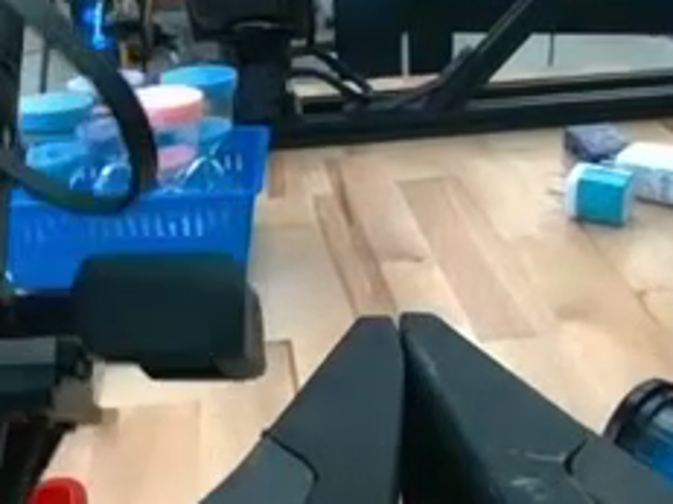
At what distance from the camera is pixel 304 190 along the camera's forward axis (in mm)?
631

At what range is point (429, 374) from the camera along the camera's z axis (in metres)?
0.089

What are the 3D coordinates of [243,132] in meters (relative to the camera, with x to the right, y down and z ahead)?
(-0.056, -0.072, 0.559)

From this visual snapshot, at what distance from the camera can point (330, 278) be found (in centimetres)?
51.4

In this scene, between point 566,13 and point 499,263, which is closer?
point 499,263

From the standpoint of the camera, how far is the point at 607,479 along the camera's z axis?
69 millimetres

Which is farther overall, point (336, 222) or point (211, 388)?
point (336, 222)

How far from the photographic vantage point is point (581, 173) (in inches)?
22.27

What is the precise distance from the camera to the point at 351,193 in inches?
24.50

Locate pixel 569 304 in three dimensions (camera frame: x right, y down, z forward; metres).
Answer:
(0.117, 0.026, 0.481)

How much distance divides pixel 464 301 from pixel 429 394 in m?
0.405

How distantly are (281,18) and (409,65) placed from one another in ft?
1.300

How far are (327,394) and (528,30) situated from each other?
2.225 feet

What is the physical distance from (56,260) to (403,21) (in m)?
0.621

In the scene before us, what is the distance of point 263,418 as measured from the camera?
1.317 ft

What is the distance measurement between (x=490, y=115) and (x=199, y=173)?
301mm

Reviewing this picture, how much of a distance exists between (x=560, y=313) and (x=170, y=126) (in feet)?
0.715

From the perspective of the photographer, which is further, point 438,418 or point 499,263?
point 499,263

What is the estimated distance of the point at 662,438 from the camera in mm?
324

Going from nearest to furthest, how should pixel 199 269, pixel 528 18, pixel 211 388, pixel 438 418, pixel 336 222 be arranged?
pixel 438 418 → pixel 199 269 → pixel 211 388 → pixel 336 222 → pixel 528 18

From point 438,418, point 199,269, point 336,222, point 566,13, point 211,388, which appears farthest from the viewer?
point 566,13

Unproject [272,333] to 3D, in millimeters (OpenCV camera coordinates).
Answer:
(-32, 39, 464)

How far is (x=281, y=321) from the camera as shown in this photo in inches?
18.74
